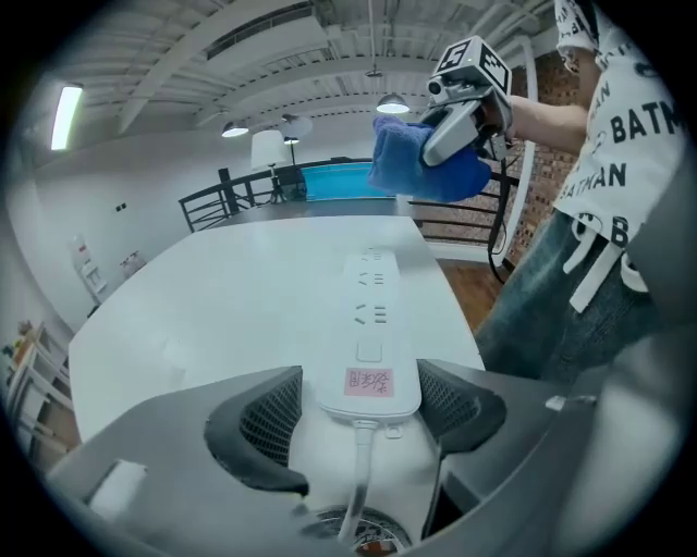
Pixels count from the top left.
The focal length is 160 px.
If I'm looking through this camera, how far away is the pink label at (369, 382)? 9.0 centimetres
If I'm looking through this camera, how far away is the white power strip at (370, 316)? 12.7 centimetres
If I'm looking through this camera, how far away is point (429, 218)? 164.5 centimetres
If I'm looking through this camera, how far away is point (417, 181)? 15.2 centimetres
